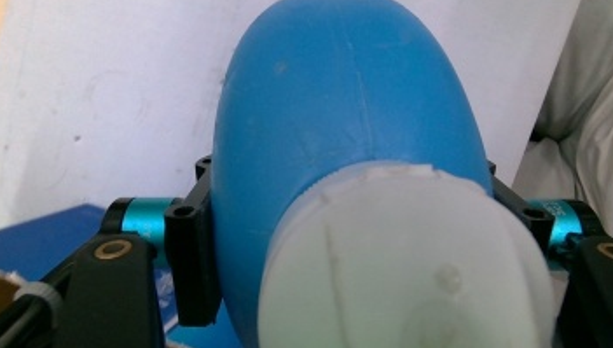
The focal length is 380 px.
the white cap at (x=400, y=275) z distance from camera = 6 centimetres.
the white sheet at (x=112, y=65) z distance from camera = 35 centimetres.
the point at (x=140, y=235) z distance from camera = 9 centimetres.
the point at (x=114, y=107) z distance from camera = 36 centimetres.
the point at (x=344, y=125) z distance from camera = 8 centimetres.
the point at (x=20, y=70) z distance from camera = 35 centimetres.
